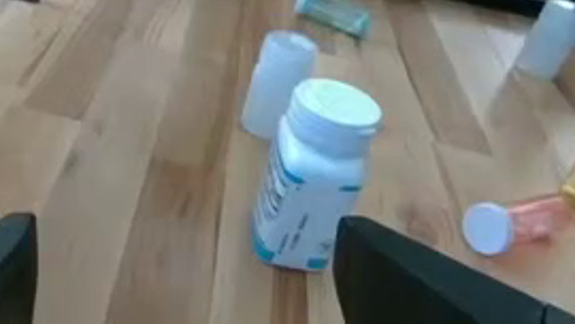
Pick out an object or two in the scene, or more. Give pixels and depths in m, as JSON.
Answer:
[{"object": "white labelled jar", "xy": [314, 175], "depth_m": 0.311}]

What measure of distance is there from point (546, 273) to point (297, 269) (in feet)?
0.468

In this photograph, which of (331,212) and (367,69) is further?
(367,69)

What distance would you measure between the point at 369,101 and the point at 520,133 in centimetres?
24.8

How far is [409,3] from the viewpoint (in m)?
0.714

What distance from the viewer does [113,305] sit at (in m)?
0.291

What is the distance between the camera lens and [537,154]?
516 millimetres

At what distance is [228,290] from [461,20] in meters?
0.476

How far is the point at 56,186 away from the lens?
0.340 meters

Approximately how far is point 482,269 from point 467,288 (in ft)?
1.044

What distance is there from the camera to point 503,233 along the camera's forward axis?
395 mm

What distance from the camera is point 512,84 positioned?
60.9 cm

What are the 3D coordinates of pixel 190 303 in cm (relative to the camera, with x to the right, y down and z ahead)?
(-4.3, 6.3, 30.6)

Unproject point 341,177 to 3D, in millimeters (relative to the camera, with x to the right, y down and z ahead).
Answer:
(22, 7, 314)

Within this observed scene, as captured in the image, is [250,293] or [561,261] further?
[561,261]

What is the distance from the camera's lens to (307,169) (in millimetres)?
311

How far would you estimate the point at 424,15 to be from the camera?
695mm
